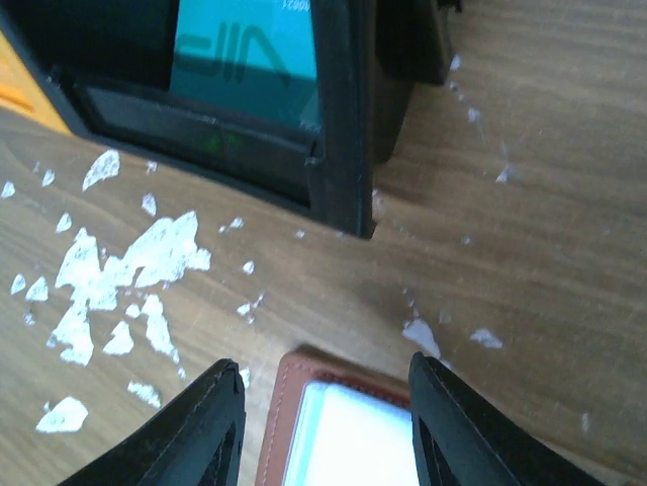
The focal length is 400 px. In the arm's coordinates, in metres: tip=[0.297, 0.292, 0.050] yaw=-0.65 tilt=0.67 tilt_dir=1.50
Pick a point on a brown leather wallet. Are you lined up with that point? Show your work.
Brown leather wallet: pixel (306, 365)
Where the gripper would land, going straight down: (372, 353)
Error right in the image ~ -0.022 m
Error up in the image ~ -0.004 m
Image right, in the arm's axes = (cos(yaw), sin(yaw)) = (cos(-0.65), sin(-0.65)) = (0.796, -0.605)
Image up, in the arm's axes = (-sin(yaw), cos(yaw)) = (0.605, 0.796)
Move = error right * image right + error up * image up = -0.022 * (0.796, -0.605) + (-0.004) * (0.605, 0.796) = (-0.020, 0.010) m
Goal = tip + move = (0.297, 0.292) + (-0.020, 0.010) = (0.277, 0.302) m
Distance to move = sqrt((-0.020)**2 + 0.010**2) = 0.022 m
Lined up (within 0.02 m)? 0.022 >= 0.02, so no
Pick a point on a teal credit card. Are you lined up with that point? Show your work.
Teal credit card: pixel (244, 58)
Where the gripper would land, going straight down: (372, 353)
Error right in the image ~ -0.042 m
Error up in the image ~ 0.105 m
Image right, in the arm's axes = (cos(yaw), sin(yaw)) = (cos(-0.65), sin(-0.65)) = (0.796, -0.605)
Image up, in the arm's axes = (-sin(yaw), cos(yaw)) = (0.605, 0.796)
Move = error right * image right + error up * image up = -0.042 * (0.796, -0.605) + 0.105 * (0.605, 0.796) = (0.030, 0.109) m
Goal = tip + move = (0.297, 0.292) + (0.030, 0.109) = (0.327, 0.401) m
Distance to move = sqrt(0.030**2 + 0.109**2) = 0.113 m
Lined up (within 0.02 m)? 0.113 >= 0.02, so no
